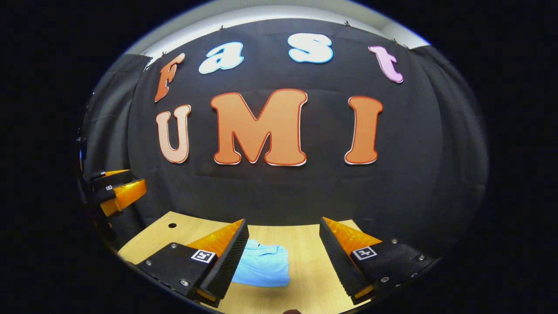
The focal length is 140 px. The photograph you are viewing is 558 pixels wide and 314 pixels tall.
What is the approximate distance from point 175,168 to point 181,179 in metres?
0.07

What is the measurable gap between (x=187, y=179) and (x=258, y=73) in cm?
60.6

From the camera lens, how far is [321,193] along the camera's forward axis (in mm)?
535

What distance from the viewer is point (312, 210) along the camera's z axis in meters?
0.57

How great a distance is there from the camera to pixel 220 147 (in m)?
0.49

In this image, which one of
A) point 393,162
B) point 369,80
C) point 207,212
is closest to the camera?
point 369,80

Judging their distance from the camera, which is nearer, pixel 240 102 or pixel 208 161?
pixel 240 102

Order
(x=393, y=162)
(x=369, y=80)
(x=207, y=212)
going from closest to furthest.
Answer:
(x=369, y=80) → (x=393, y=162) → (x=207, y=212)

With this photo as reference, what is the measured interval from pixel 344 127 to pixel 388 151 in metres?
0.26

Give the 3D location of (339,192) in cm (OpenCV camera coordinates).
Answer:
(25.3, 15.1, 53.3)

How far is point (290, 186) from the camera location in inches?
20.63

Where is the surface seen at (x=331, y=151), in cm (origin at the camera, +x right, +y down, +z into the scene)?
(19.1, -3.5, 48.8)

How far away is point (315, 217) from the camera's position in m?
0.59

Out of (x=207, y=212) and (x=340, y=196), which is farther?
(x=207, y=212)

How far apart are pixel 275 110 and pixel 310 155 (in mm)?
218

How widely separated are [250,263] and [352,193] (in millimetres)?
521

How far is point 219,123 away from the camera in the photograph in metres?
0.47

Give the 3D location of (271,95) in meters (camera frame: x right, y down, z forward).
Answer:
(-0.030, -0.263, 0.449)

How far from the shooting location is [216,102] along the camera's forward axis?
456 millimetres

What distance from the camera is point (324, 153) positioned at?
49.0 centimetres

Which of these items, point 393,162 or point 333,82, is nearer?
point 333,82

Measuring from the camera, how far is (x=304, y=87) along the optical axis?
1.449 ft

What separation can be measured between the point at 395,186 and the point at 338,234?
68.3 cm
